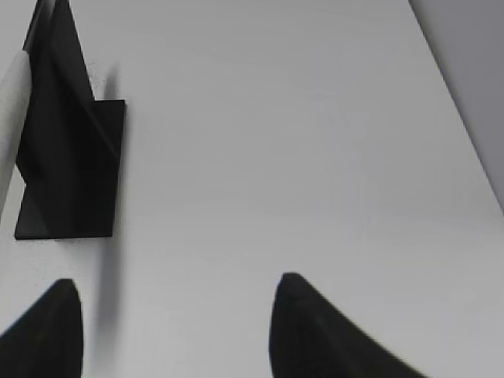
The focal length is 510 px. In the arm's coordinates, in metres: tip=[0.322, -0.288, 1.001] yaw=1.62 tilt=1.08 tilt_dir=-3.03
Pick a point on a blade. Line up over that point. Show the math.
Blade: pixel (41, 19)
Going straight down, the gripper lands: below the picture
Offset right in the picture ≈ -0.100 m
Offset up in the picture ≈ 0.275 m
Picture right, in the arm's axes = (cos(yaw), sin(yaw)) = (cos(1.62), sin(1.62)) = (-0.049, 0.999)
Picture up, in the arm's axes = (-sin(yaw), cos(yaw)) = (-0.999, -0.049)
Move = offset right × picture right + offset up × picture up = -0.100 × (-0.049, 0.999) + 0.275 × (-0.999, -0.049) = (-0.270, -0.113) m
Goal = tip + move = (0.322, -0.288) + (-0.270, -0.113) = (0.052, -0.401) m
Length of the move = √((-0.270)² + (-0.113)²) = 0.293 m
Lined up before moving (within 0.02 m)? 0.293 ≥ 0.02, so no
